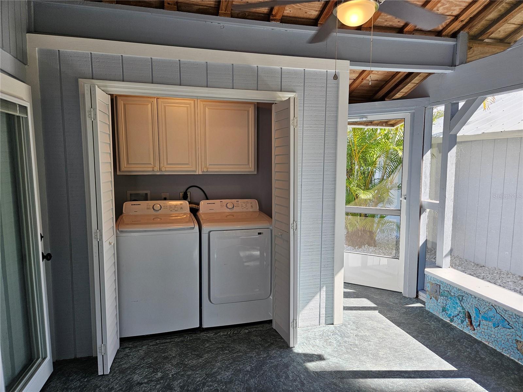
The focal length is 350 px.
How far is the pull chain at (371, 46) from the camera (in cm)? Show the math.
Edges: (372, 16), (370, 85)
Actual size ≈ 37.5 cm
Size in pixels = √((372 − 370)² + (85 − 16)²) = 69 px
Depth = focal length × actual size / size in pixels = 350 × 37.5 / 69 = 190.2 cm
